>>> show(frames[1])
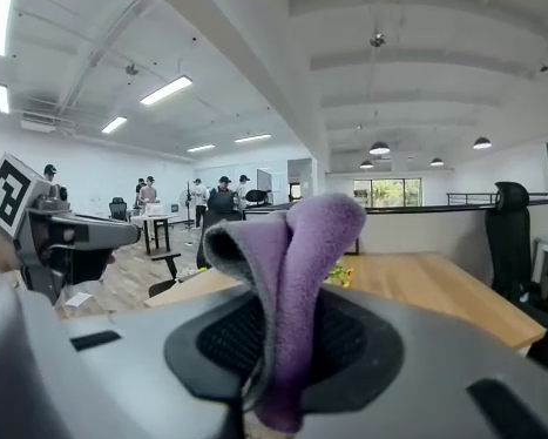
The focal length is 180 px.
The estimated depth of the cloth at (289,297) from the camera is 0.08 m.
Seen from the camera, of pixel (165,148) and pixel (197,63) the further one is pixel (165,148).
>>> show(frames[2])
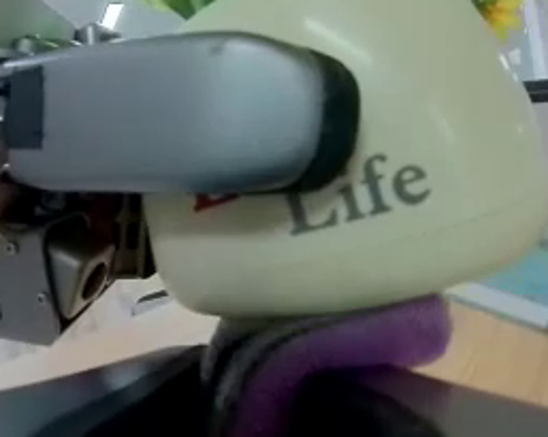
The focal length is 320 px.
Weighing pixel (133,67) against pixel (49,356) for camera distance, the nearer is pixel (133,67).
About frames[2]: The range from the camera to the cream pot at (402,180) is 0.07 m.
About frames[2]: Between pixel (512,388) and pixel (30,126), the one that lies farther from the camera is pixel (512,388).
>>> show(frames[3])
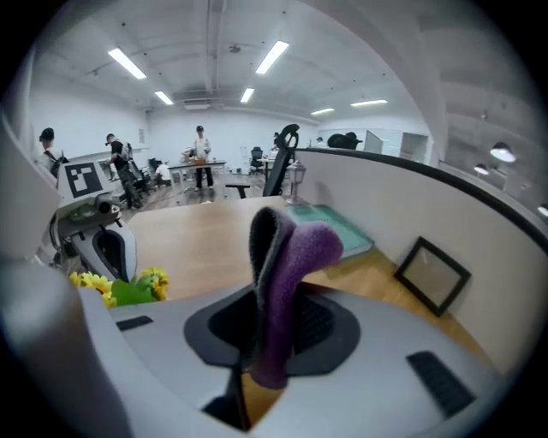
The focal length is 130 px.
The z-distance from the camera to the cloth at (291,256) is 0.08 m.
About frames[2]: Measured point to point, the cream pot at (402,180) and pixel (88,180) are 0.07 m apart.
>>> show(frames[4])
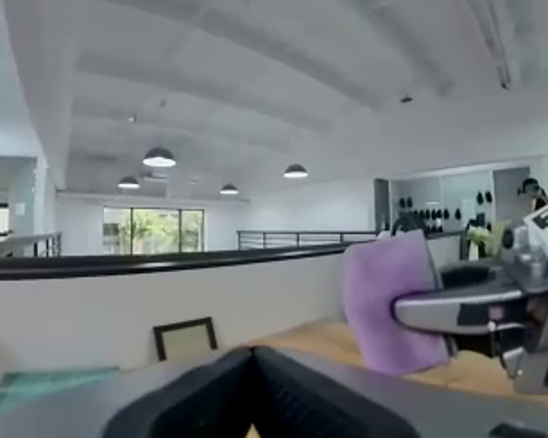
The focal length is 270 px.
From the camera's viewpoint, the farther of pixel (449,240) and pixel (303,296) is pixel (449,240).
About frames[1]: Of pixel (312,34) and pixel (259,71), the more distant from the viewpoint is pixel (312,34).
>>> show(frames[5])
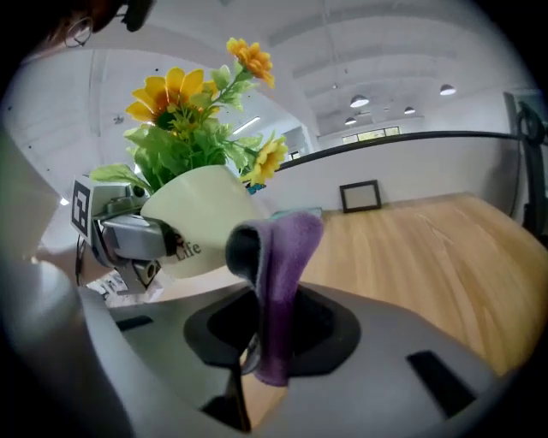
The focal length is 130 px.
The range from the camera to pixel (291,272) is 0.08 m.
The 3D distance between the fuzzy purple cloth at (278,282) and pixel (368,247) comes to 0.32 m.
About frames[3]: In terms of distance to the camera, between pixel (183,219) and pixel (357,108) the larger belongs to pixel (357,108).
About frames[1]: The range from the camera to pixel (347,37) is 1.80 m.
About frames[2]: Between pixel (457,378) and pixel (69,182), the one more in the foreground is pixel (69,182).
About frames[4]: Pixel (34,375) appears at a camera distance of 0.38 m.
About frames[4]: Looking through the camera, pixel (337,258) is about 1.05 m away.
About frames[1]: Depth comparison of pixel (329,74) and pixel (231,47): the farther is pixel (329,74).
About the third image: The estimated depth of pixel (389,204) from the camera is 0.27 m.
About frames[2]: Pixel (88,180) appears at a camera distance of 0.07 m.
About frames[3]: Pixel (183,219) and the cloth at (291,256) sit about 0.47 m from each other.
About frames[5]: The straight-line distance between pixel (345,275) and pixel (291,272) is 0.24 m.
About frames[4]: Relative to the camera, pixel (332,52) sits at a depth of 3.58 m.
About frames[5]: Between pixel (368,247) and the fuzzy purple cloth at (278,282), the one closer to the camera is the fuzzy purple cloth at (278,282).
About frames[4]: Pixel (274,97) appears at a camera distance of 4.74 m.
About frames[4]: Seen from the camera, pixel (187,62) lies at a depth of 3.48 m.
